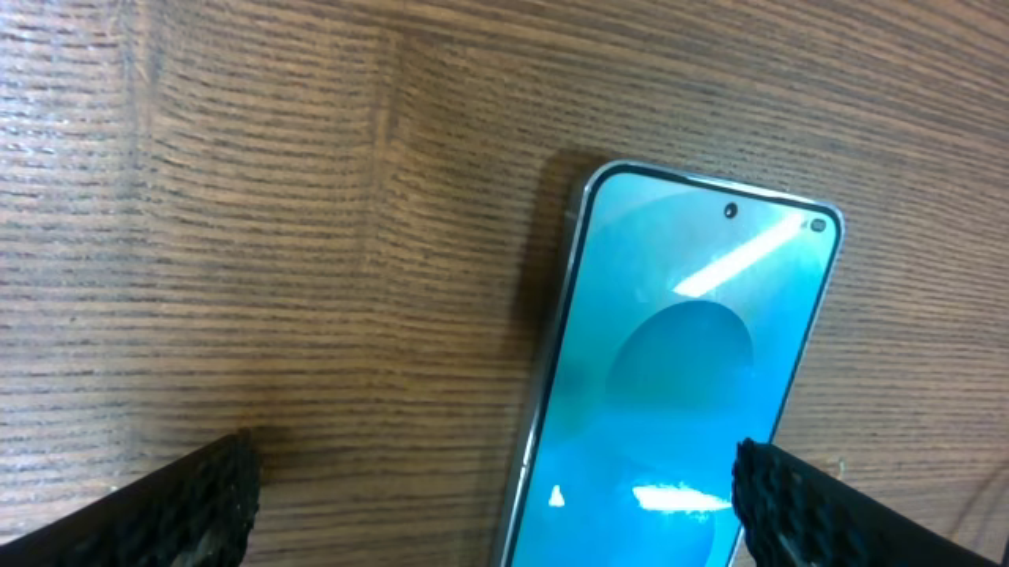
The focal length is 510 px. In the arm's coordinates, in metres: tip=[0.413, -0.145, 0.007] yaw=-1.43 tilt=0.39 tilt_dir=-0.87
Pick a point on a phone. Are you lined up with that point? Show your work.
Phone: at (702, 252)
Going straight down, the gripper lands at: (473, 418)
Error right in the picture ≈ 0.050 m
Error up in the picture ≈ 0.036 m
Picture right, in the arm's axes = (cos(yaw), sin(yaw)) = (cos(-1.43), sin(-1.43)) = (0.140, -0.990)
Picture up, in the arm's axes = (-sin(yaw), cos(yaw)) = (0.990, 0.140)
Move = error right · picture right + error up · picture up = 0.050 · (0.140, -0.990) + 0.036 · (0.990, 0.140) = (0.043, -0.044) m
Target = tip + move = (0.413, -0.145) + (0.043, -0.044) = (0.456, -0.189) m
Distance to move = √(0.043² + (-0.044)²) = 0.062 m
Lined up (within 0.02 m)? 0.062 ≥ 0.02, so no
